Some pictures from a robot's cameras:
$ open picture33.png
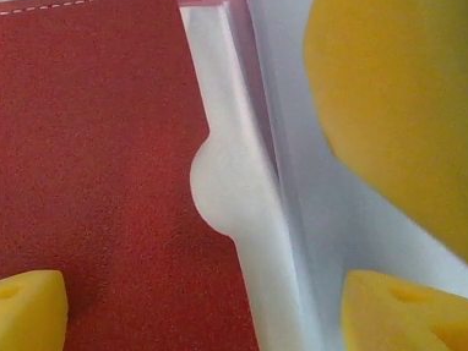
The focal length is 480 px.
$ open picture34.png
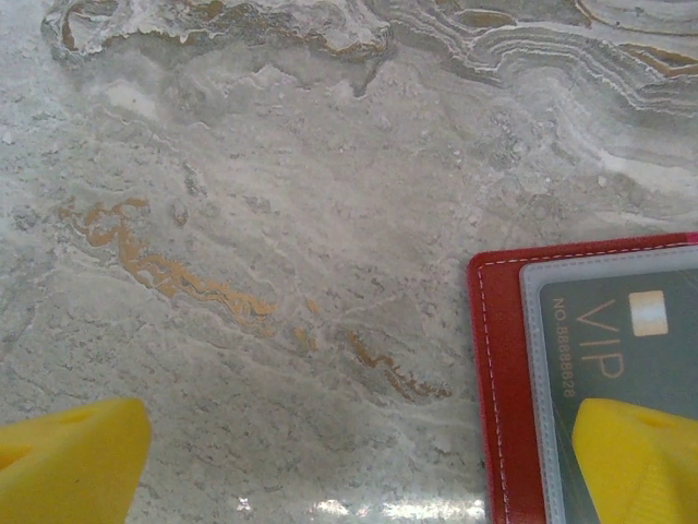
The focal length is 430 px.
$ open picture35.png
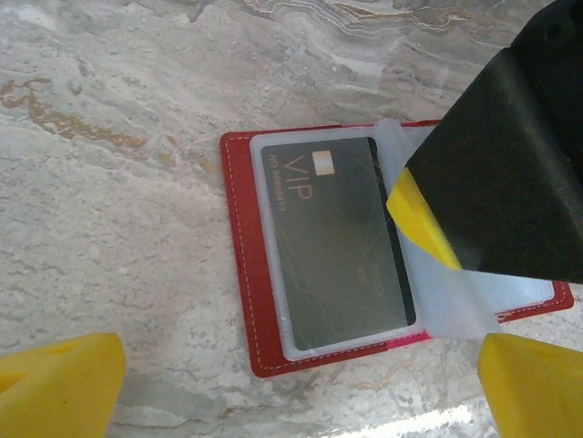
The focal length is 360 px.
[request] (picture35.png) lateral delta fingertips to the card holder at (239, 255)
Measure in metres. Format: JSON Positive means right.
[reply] {"right_m": -0.027}
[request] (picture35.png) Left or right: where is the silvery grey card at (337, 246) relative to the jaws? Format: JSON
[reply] {"answer": "right"}
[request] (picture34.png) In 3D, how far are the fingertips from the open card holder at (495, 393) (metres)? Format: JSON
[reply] {"answer_m": 0.042}
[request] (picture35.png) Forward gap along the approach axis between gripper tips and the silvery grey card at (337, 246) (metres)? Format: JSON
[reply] {"answer_m": 0.070}
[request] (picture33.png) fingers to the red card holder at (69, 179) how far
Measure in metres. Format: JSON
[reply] {"answer_m": 0.037}
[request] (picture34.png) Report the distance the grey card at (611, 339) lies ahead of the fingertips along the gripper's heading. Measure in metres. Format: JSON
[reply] {"answer_m": 0.022}
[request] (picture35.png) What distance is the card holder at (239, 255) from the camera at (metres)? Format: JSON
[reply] {"answer_m": 0.154}
